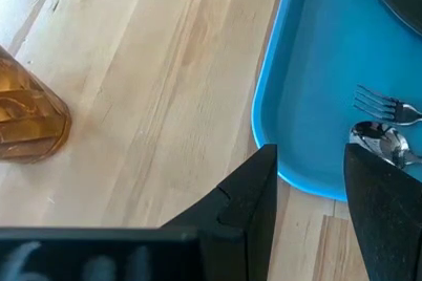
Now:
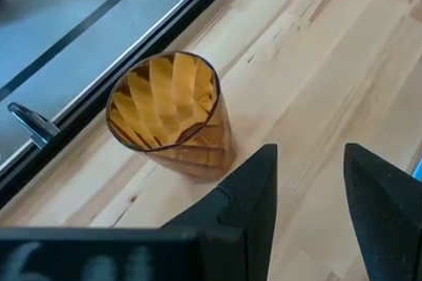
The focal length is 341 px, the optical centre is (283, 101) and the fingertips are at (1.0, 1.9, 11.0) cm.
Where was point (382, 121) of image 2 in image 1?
[221, 35]
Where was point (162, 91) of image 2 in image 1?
out of view
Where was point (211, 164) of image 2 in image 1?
[39, 136]
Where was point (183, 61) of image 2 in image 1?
out of view
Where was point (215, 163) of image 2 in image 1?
[43, 133]
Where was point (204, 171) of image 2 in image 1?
[31, 147]
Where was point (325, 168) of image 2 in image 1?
[173, 102]
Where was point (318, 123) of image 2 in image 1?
[155, 56]
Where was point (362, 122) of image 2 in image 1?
[201, 42]
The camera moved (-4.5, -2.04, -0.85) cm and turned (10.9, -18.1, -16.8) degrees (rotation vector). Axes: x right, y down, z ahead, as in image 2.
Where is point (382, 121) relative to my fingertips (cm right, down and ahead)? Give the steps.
Same point in image 1: (221, 35)
Lens distortion: small
With the camera's turn undone = (221, 35) rotated by (-10.9, 18.1, 16.8) degrees = (341, 101)
Disparity in x = 341 - 382 = -41 px
Pixels from centre = 341 - 283 = 58 px
Depth = (focal length * move right - pixels from centre * move ahead) / disparity = (341 * (-4.5) - 58 * (-0.85)) / (-41) = (-1534.5 - (-49.3)) / (-41) = -1485.2 / (-41) = 36.2 cm
Right of the camera = (x - centre x) * depth / focal length = (382 - 283) * 36.2 / 341 = 10.5 cm
Down from the camera = (y - centre y) * depth / focal length = (121 - 101) * 36.2 / 341 = 2.1 cm
Offset = (right, down, depth) - fingertips = (10.5, 2.1, 36.2) - (1.0, 1.9, 11.0) = (9.5, 0.2, 25.2) cm
Between the fingers? no
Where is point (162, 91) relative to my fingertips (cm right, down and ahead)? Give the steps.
Same point in image 1: out of view, so can't triangulate
Depth: about 31.1 cm
Right of the camera = (x - centre x) * depth / focal length = (162 - 283) * 31.1 / 341 = -11.0 cm
Down from the camera = (y - centre y) * depth / focal length = (91 - 101) * 31.1 / 341 = -0.9 cm
Offset = (right, down, depth) - fingertips = (-11.0, -0.9, 31.1) - (1.0, 1.9, 11.0) = (-12.0, -2.8, 20.1) cm
Between the fingers? no
